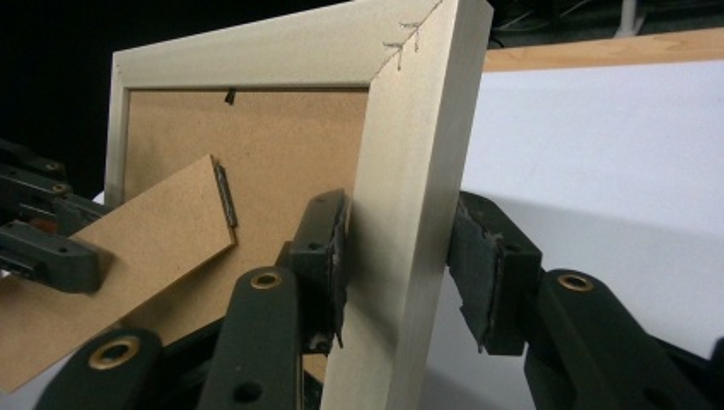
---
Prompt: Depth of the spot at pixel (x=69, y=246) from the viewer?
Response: 15.8 centimeters.

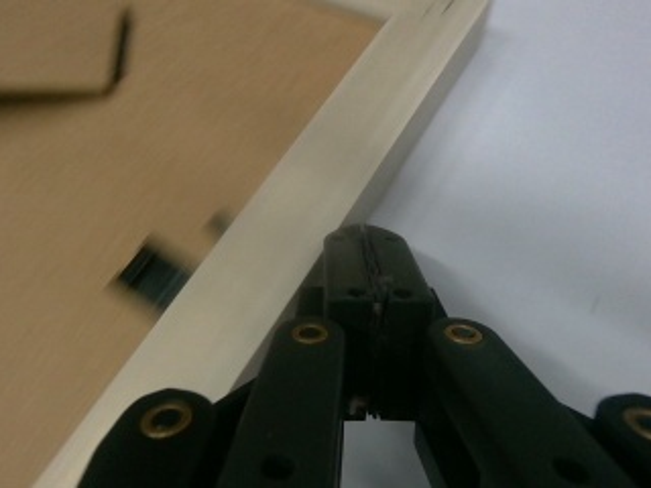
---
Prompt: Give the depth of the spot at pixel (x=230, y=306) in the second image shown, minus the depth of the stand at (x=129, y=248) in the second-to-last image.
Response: -7.6 centimeters.

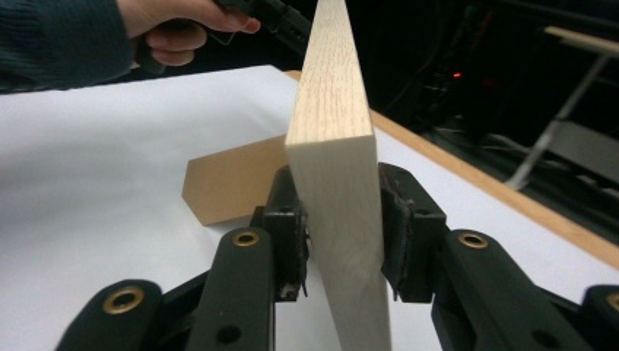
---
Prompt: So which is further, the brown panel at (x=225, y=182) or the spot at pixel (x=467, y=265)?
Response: The brown panel at (x=225, y=182).

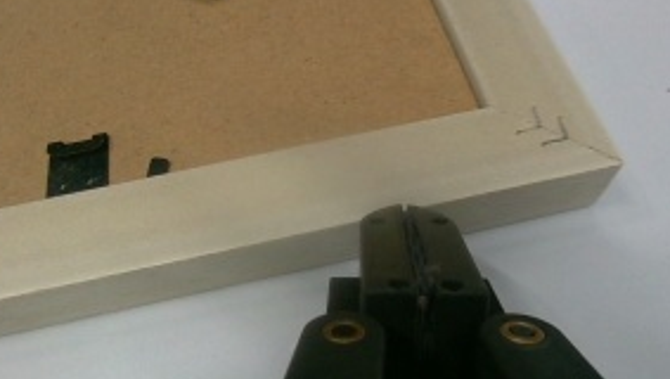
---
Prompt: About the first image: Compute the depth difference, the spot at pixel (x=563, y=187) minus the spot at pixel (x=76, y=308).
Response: 5.3 centimeters.

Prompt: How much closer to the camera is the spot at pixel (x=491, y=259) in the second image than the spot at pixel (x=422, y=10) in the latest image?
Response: 3.4 centimeters.

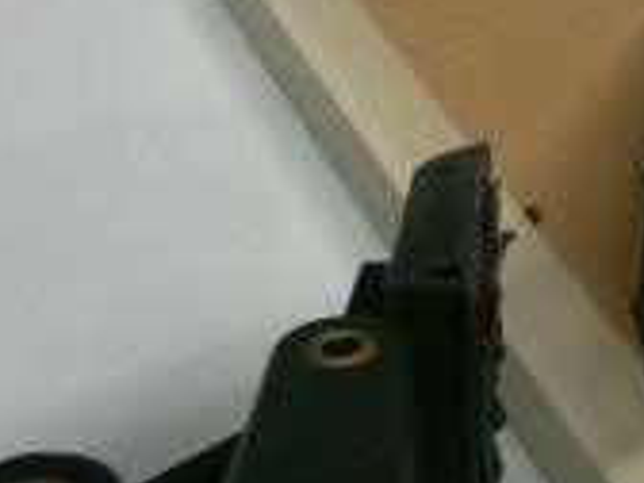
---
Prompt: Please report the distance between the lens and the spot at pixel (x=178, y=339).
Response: 17.7 centimeters.

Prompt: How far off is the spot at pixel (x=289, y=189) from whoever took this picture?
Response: 20.3 centimeters.

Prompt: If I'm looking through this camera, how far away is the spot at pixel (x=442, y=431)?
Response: 8.2 centimeters.

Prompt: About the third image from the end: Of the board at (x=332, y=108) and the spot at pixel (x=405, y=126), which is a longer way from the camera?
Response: The spot at pixel (x=405, y=126).

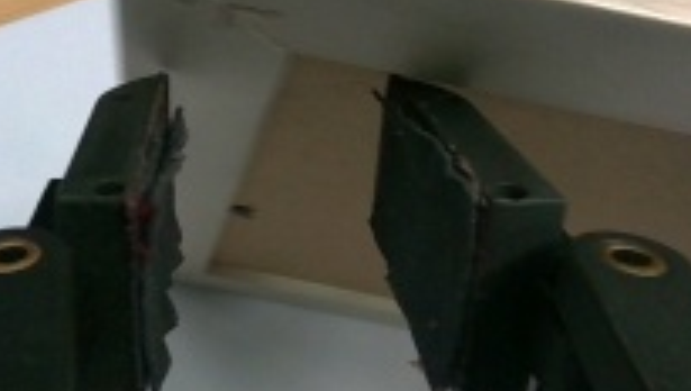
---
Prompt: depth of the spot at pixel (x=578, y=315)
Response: 7.3 centimeters.

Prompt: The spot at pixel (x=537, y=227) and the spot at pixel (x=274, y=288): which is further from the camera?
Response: The spot at pixel (x=274, y=288).

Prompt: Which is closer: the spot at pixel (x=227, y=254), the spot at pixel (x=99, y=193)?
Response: The spot at pixel (x=99, y=193).

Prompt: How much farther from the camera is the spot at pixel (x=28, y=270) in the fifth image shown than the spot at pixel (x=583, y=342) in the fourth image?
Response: 7.4 centimeters.

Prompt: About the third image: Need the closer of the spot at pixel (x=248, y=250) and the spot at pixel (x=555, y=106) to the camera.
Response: The spot at pixel (x=248, y=250).

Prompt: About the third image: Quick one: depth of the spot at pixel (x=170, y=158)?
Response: 35.9 centimeters.

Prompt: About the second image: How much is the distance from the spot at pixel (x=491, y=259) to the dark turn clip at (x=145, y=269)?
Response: 8.7 centimeters.

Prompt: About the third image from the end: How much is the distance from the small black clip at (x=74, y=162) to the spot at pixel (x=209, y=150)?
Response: 2.9 centimeters.

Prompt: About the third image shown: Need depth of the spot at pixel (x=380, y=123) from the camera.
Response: 55.7 centimeters.

